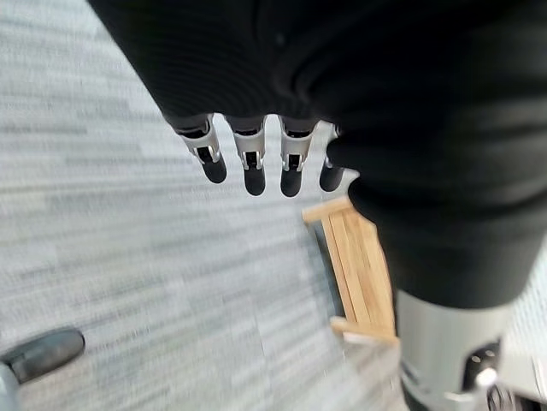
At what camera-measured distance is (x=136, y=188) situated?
547 millimetres

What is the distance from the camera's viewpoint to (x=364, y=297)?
758mm

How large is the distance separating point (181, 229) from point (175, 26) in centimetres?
56.6

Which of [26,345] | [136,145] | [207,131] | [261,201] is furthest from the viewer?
[261,201]

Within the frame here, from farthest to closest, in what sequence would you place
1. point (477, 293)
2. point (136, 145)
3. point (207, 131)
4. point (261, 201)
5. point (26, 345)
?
point (261, 201) > point (136, 145) > point (26, 345) > point (207, 131) > point (477, 293)

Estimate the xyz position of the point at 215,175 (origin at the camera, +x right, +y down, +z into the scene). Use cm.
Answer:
(-4.3, -3.0, 18.2)

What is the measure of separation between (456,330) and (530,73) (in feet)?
0.196

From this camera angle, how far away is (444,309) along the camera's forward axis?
0.069 meters

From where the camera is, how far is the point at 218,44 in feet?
0.201

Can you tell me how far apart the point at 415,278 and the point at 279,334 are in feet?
2.307

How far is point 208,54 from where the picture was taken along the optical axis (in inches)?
2.54

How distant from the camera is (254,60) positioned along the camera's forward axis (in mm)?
63

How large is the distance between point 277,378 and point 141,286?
422 mm

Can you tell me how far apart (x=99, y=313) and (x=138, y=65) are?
54.9cm

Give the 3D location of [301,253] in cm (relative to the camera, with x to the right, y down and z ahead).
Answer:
(6.4, 9.4, 77.6)

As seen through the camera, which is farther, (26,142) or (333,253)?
(333,253)

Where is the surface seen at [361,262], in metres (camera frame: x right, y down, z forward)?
(0.228, 0.114, 0.736)

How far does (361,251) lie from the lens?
0.728 meters

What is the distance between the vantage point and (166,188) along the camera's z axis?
0.578 metres

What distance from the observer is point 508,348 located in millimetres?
1027

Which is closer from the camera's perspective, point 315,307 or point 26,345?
point 26,345

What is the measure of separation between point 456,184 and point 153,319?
602mm

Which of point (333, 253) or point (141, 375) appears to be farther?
point (333, 253)
